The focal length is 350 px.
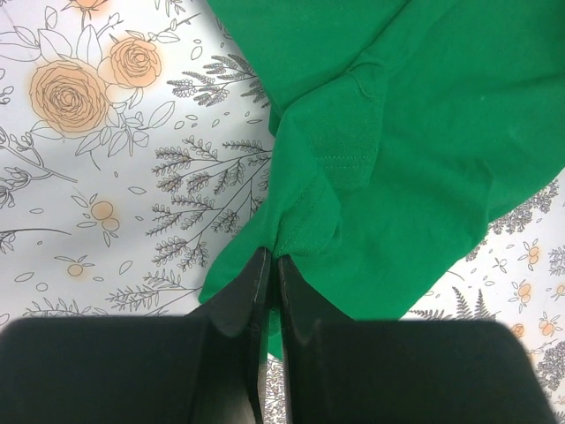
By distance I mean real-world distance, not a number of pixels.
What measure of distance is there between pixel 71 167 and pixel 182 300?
0.108 meters

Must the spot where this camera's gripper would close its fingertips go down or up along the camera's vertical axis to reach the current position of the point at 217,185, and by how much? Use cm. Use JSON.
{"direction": "up", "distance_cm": 3.7}

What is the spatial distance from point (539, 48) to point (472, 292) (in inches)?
7.48

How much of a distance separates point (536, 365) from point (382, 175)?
0.897 feet

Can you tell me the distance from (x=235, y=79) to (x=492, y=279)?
0.872 ft

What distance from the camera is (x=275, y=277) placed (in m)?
0.109

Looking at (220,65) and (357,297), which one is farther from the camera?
(357,297)

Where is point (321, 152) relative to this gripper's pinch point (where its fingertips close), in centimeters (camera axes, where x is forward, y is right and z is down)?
(6.0, 2.9, -5.6)

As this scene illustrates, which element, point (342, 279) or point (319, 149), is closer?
point (319, 149)

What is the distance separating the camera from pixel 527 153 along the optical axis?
0.826ft

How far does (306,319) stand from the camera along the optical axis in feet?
0.250

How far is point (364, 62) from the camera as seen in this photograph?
0.688 feet

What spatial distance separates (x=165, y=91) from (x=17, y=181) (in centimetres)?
9.8

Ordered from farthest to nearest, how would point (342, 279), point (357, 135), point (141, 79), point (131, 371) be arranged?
point (342, 279) → point (357, 135) → point (141, 79) → point (131, 371)

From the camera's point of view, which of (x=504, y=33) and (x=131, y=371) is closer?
(x=131, y=371)

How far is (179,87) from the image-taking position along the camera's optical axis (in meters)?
0.200

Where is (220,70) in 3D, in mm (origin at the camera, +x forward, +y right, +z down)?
(202, -32, -85)

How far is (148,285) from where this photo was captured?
0.745 ft

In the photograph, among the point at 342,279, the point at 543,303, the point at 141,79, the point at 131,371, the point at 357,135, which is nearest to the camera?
the point at 131,371

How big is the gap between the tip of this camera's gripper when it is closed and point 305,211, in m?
0.027

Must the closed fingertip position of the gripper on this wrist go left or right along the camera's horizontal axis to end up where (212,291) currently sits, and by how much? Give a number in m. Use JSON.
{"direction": "left", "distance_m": 0.040}

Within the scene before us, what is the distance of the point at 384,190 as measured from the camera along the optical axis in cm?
24.1

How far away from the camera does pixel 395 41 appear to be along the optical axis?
8.31 inches

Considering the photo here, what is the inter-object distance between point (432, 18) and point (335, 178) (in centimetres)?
11.6

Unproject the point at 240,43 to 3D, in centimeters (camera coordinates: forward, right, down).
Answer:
(19.0, -1.9, -9.5)

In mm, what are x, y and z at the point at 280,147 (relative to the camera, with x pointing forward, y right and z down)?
(182, 3, -35)

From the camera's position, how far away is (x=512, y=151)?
249 millimetres
